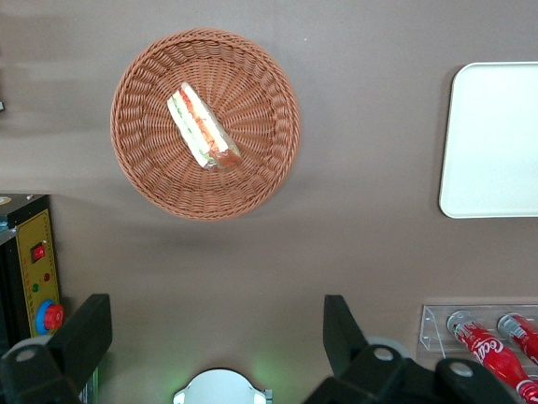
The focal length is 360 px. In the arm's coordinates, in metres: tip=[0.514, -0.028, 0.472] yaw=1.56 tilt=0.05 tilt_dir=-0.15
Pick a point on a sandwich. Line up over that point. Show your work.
Sandwich: at (203, 128)
Where the gripper would land: (240, 159)
Offset right in the image ~ -0.050 m
Offset up in the image ~ 0.055 m
Image right, in the arm's axes = (cos(yaw), sin(yaw)) = (cos(1.56), sin(1.56)) = (0.011, 1.000)
Image up, in the arm's axes = (-sin(yaw), cos(yaw)) = (-1.000, 0.011)
Move = offset right * image right + offset up * image up = -0.050 * (0.011, 1.000) + 0.055 * (-1.000, 0.011) = (-0.056, -0.049) m
Goal = tip + move = (0.514, -0.028) + (-0.056, -0.049) = (0.458, -0.077) m
Distance to move = sqrt((-0.056)**2 + (-0.049)**2) = 0.074 m
Lined up before the move (within 0.02 m)? 0.074 >= 0.02, so no
